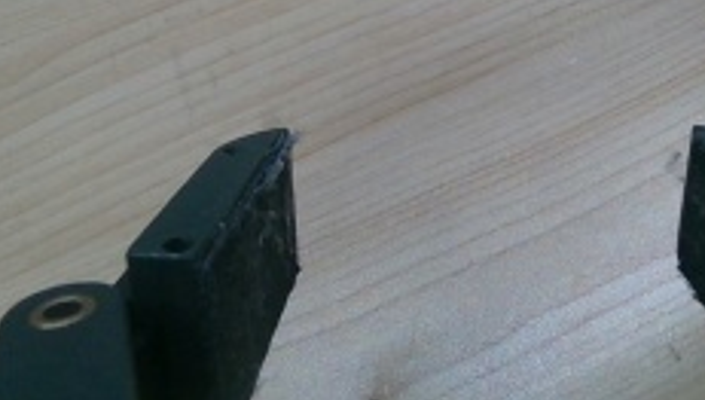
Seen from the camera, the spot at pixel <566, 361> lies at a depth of 143 mm.
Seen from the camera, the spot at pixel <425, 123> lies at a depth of 178 mm.
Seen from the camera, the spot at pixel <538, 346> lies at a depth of 145 mm.
